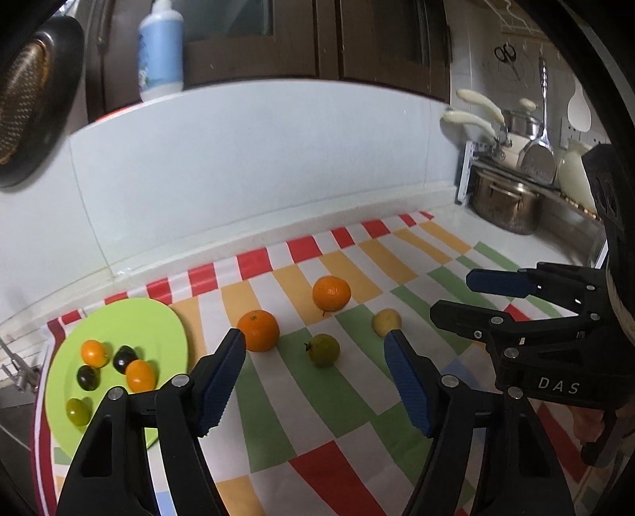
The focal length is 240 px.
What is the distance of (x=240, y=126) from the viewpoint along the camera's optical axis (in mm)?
251

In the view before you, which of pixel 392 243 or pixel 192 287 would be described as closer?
pixel 192 287

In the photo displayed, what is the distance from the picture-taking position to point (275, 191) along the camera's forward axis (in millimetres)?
323

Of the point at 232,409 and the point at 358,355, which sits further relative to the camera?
the point at 358,355

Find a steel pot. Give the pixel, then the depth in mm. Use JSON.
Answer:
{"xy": [504, 198], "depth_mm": 388}

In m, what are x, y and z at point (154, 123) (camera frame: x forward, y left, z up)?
(0.195, 0.182, 0.166)

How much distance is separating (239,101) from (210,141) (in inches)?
2.40

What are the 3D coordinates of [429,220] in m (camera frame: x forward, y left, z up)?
(0.430, -0.222, 0.095)

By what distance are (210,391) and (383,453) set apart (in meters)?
0.14

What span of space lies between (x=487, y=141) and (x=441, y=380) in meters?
0.66

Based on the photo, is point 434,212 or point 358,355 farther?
point 434,212

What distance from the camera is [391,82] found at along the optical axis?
36.7 cm

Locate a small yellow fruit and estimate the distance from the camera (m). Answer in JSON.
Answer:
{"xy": [386, 321], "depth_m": 0.219}

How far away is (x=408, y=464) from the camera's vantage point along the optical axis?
12.5 cm

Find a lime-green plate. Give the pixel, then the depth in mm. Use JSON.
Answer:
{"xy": [119, 337], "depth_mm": 215}

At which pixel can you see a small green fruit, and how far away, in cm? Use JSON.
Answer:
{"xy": [325, 349], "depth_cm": 19.8}

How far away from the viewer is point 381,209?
415 millimetres

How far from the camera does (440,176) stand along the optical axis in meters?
0.48

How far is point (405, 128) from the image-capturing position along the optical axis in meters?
0.37

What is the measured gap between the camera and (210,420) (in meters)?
0.07

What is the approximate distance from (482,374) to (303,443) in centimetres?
17.3
